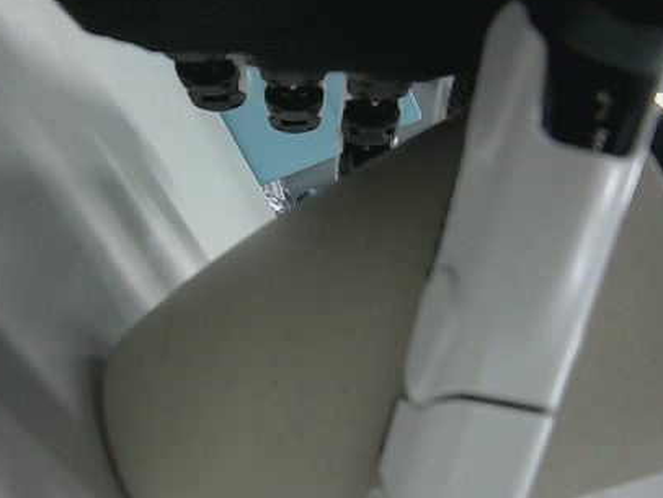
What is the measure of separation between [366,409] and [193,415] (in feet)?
0.10

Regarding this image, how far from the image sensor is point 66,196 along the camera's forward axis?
0.19 m

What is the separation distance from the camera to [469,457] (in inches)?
3.29

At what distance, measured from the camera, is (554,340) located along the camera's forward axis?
81mm

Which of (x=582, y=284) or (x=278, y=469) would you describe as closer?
(x=582, y=284)

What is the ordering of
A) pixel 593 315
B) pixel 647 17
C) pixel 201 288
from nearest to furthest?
pixel 647 17 < pixel 593 315 < pixel 201 288

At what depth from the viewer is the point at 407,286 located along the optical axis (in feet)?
0.36

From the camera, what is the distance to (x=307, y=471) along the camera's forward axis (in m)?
0.12

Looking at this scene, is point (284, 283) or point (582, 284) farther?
point (284, 283)

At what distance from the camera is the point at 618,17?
0.07 meters

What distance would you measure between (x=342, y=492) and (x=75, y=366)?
0.07m

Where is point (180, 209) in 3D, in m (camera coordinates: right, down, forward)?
(-0.058, -0.015, 0.286)

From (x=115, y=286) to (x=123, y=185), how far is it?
5.4cm

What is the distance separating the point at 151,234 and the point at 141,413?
115mm

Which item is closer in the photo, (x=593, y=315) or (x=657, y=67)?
(x=657, y=67)

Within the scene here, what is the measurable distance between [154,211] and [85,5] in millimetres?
171

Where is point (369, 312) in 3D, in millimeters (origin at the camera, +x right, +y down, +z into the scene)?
(6, 9, 110)

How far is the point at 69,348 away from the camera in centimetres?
15.1

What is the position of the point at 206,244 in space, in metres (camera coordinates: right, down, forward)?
(-0.050, -0.002, 0.301)

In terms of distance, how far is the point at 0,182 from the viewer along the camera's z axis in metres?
0.16

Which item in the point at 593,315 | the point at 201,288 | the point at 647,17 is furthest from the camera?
the point at 201,288

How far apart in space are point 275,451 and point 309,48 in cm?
6.2

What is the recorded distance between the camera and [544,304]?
79mm
